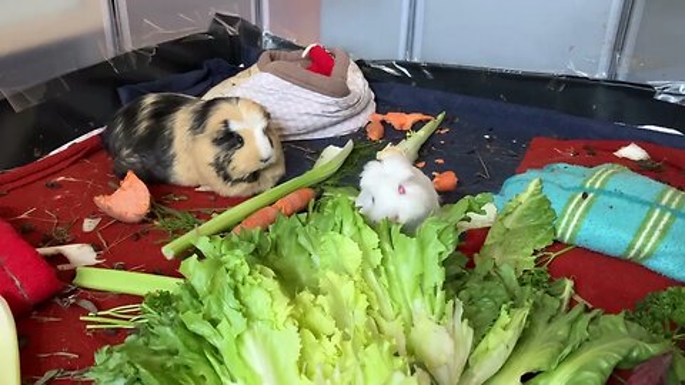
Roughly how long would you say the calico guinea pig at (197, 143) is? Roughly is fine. approx. 0.2 m
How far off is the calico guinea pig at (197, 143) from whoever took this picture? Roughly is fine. approx. 1.4 m
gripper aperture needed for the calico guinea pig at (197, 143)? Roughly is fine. approx. 0.1 m
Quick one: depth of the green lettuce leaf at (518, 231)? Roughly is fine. approx. 1.2 m
